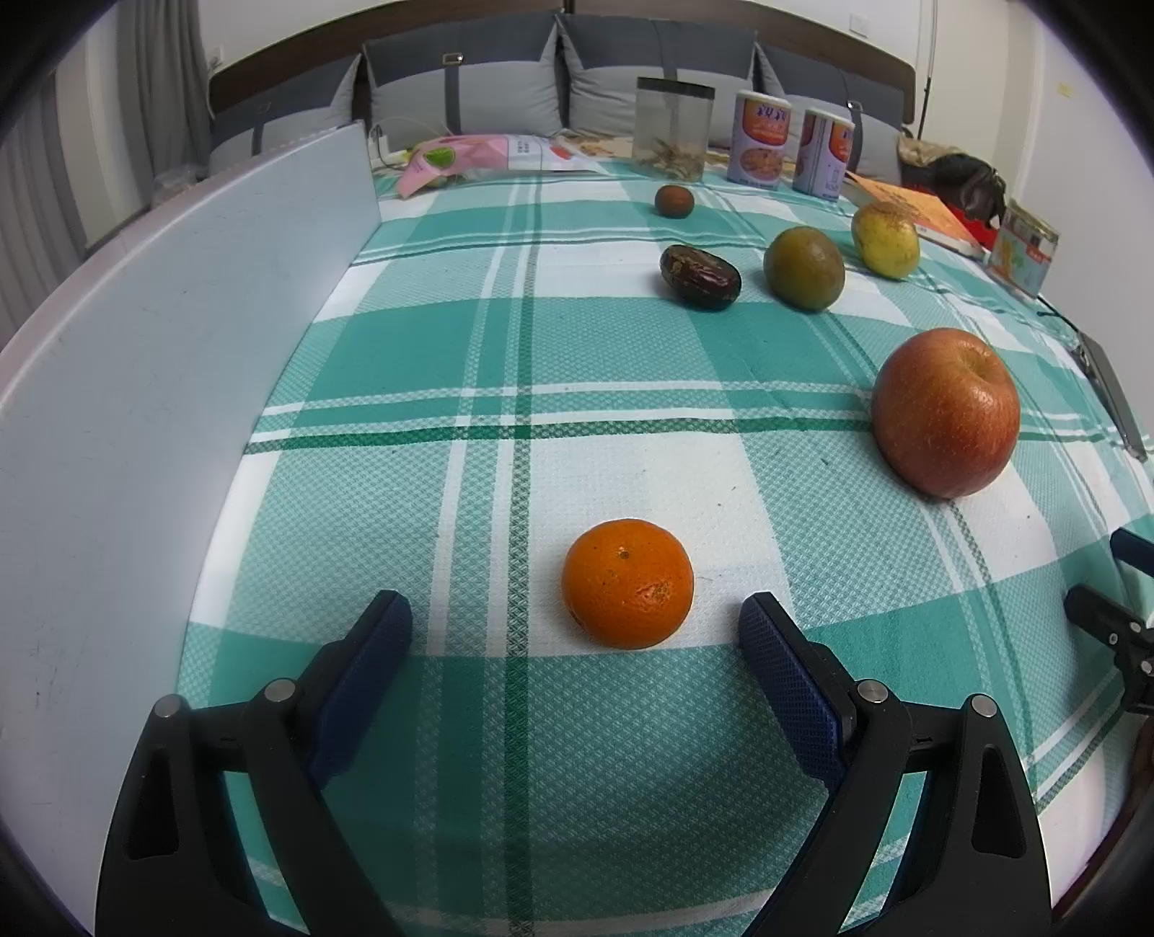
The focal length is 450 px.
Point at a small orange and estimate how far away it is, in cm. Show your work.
Pixel: (627, 577)
Edges: (562, 584), (693, 584)
Apparent span = 693 - 562 = 131 px
True span ~ 3.1 cm
Depth = focal length * true span / apparent span = 450 * 3.1 / 131 = 10.6 cm
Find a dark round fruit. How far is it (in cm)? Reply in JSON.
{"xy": [707, 281], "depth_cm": 19.6}
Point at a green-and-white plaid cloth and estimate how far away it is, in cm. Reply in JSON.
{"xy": [503, 382], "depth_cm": 17.5}
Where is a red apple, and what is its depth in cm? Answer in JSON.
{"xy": [947, 411], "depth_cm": 11.1}
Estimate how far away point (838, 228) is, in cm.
33.5
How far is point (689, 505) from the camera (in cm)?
13.7
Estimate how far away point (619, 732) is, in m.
0.096
